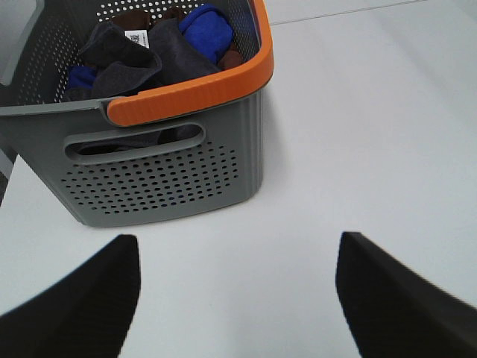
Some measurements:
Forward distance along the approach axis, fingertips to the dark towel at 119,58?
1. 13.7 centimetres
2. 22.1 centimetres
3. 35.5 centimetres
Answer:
3
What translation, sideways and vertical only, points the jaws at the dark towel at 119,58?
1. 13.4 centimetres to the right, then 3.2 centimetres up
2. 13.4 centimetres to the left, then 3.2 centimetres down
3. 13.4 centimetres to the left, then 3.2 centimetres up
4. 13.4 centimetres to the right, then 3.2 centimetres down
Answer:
3
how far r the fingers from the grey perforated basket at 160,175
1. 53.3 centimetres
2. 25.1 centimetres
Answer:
2
